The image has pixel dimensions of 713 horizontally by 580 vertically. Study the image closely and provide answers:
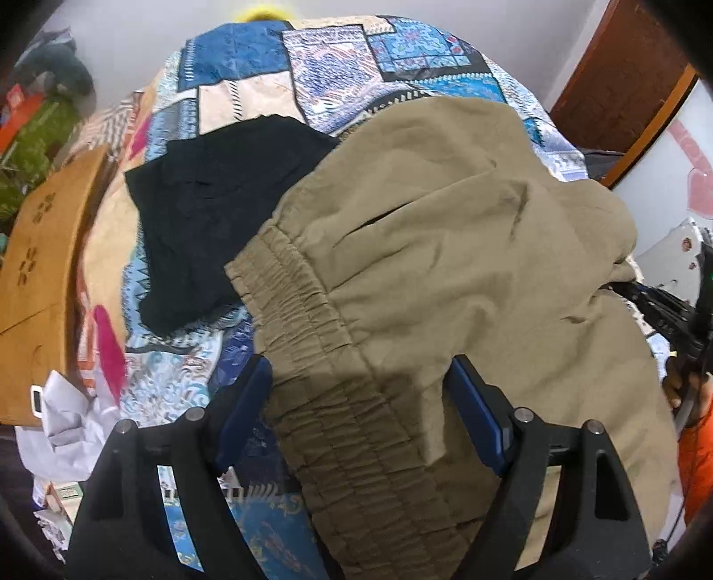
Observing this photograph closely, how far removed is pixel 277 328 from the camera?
13.9cm

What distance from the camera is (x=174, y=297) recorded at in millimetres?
203

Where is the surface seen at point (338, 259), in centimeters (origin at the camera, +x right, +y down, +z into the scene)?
(-1.0, -1.5, 14.5)

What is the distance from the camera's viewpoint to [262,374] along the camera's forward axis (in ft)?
0.331

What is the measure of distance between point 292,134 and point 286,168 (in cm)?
7.1

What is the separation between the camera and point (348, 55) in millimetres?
385

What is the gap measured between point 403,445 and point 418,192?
13.6 centimetres

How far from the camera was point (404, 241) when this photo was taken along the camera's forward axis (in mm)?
142

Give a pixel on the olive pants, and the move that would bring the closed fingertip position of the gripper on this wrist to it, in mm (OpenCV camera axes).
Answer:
[445,250], offset (46, -54, 7)

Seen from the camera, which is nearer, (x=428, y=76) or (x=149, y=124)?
(x=149, y=124)

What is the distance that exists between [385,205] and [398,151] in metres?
0.054

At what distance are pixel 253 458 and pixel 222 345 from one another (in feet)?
0.282

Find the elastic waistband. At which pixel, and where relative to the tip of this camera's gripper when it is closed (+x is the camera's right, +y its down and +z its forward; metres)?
[303, 321], offset (-0.027, -0.018, 0.004)

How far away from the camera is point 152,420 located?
0.160 meters

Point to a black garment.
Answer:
[209, 214]

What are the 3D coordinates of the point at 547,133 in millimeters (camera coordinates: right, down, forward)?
(343, -278, 345)

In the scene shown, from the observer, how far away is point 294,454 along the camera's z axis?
0.099 metres

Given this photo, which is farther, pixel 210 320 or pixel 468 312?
pixel 210 320

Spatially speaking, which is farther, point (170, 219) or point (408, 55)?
point (408, 55)

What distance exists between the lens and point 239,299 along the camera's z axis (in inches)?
8.68
